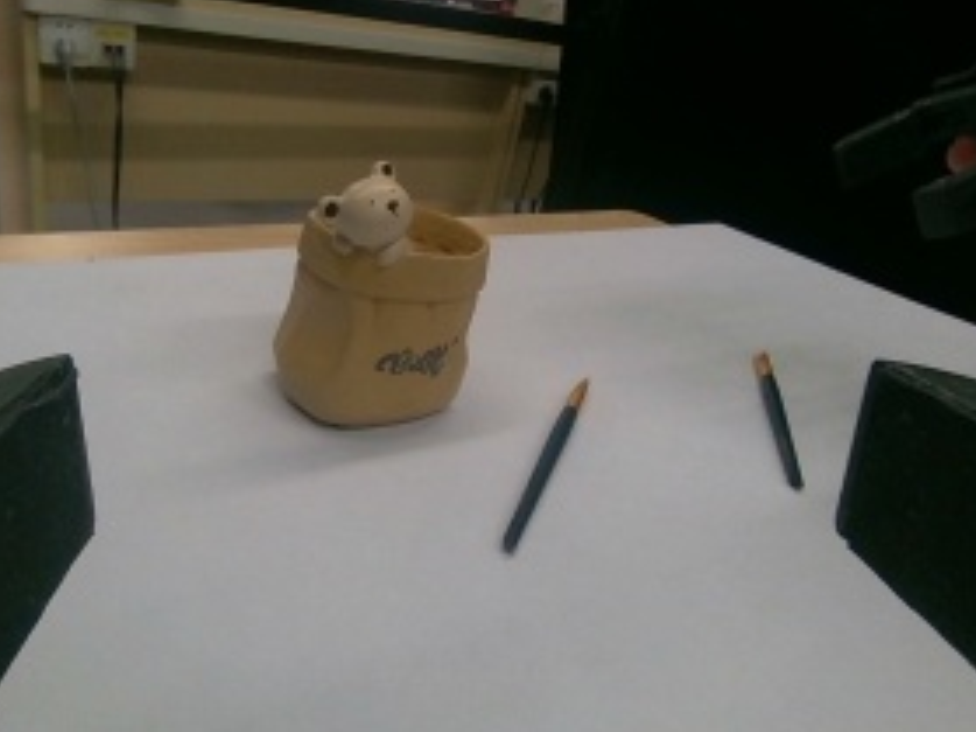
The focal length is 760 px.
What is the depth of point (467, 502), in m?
0.285
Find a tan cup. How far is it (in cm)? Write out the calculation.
Location: (372, 330)
Endpoints: (293, 299), (468, 335)
Span in the image = sqrt((468 - 293)^2 + (335 - 299)^2) = 179 px
Real span: about 7.4 cm
Distance from the camera = focal length * real span / span in the image = 760 * 7.4 / 179 = 31.4 cm
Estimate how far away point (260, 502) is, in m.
0.266
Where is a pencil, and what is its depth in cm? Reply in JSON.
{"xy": [561, 429], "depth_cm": 33.3}
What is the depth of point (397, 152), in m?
1.868
